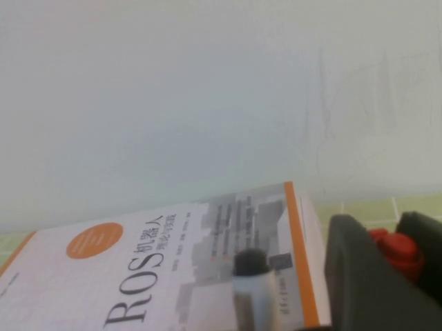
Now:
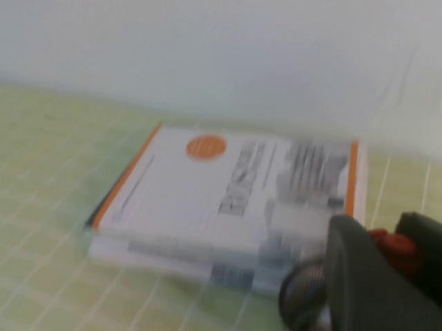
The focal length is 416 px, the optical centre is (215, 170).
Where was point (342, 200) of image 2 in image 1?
[288, 254]
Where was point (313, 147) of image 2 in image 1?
[238, 202]
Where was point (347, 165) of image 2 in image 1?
[285, 210]
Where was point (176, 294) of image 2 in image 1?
out of view
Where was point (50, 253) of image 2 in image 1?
out of view
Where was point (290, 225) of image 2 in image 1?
[218, 311]
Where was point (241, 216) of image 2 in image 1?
[141, 319]
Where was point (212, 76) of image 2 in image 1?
[105, 162]
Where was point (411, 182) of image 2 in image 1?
[378, 223]
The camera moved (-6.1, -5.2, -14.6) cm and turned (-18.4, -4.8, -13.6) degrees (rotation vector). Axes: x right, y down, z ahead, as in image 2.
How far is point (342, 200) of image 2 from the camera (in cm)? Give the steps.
In image 1: (288, 254)
Lens distortion: small
Without the rotation = (288, 254) rotated by (18.4, 4.8, 13.6) degrees = (317, 139)
Shift in y = 139 − 200 = -61 px
Pixels from centre = 139 − 170 = -31 px
Depth = (focal length × move down − pixels from centre × move ahead) / shift = (416 × (-5.2) − (-31) × (-14.6)) / (-61) = (-2163.2 − 452.6) / (-61) = -2615.8 / (-61) = 42.9 cm
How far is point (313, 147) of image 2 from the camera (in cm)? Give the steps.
In image 1: (238, 202)
Lens distortion: small
Without the rotation = (238, 202) rotated by (18.4, 4.8, 13.6) degrees = (282, 76)
Shift in y = 76 − 147 = -71 px
Pixels from centre = 76 − 170 = -94 px
Depth = (focal length × move down − pixels from centre × move ahead) / shift = (416 × (-5.2) − (-94) × (-14.6)) / (-71) = (-2163.2 − 1372.4) / (-71) = -3535.6 / (-71) = 49.8 cm
